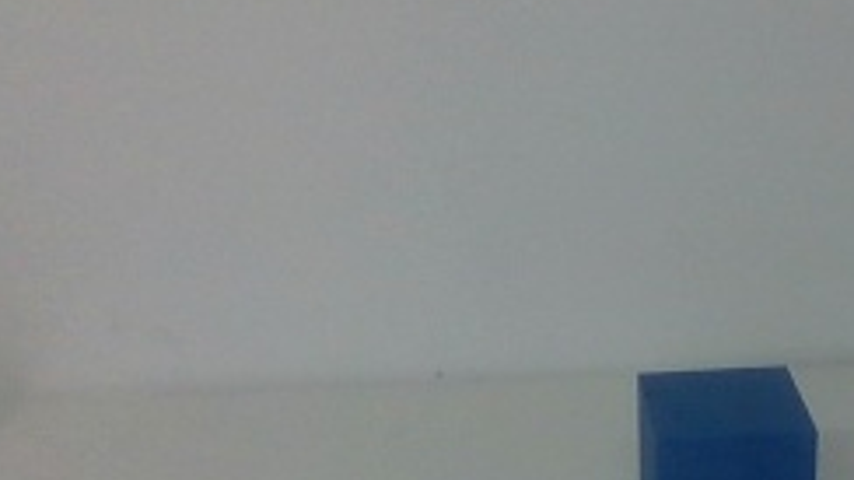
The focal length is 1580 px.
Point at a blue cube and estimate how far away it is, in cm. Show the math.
Pixel: (726, 429)
Edges: (641, 477), (812, 470)
Size in pixels = sqrt((812 - 641)^2 + (477 - 470)^2) = 171 px
Actual size ≈ 5.3 cm
Depth = focal length * actual size / size in pixels = 1580 * 5.3 / 171 = 49.0 cm
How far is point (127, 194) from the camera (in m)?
0.623
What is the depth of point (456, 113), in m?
0.614
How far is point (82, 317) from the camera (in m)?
0.643
